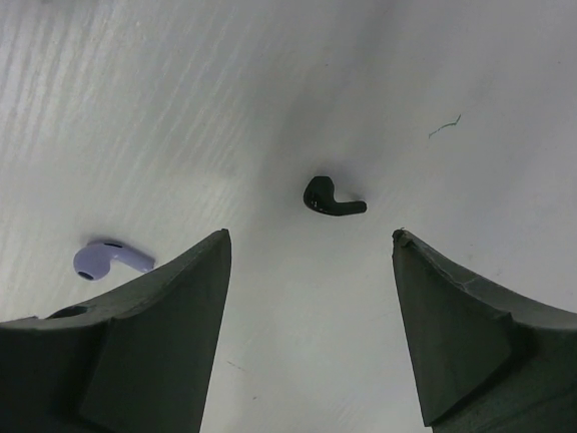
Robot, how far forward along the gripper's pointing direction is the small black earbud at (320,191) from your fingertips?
29mm
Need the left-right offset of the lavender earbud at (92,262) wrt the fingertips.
95mm to the left
